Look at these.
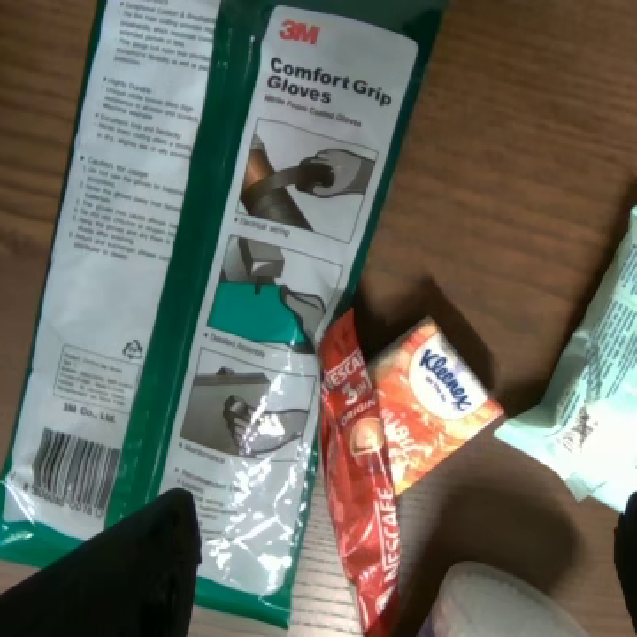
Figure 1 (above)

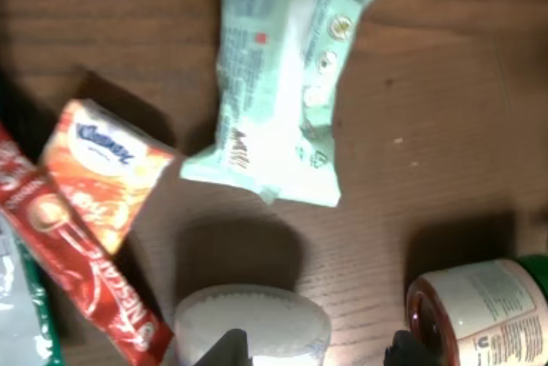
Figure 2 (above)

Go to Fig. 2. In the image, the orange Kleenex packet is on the left.
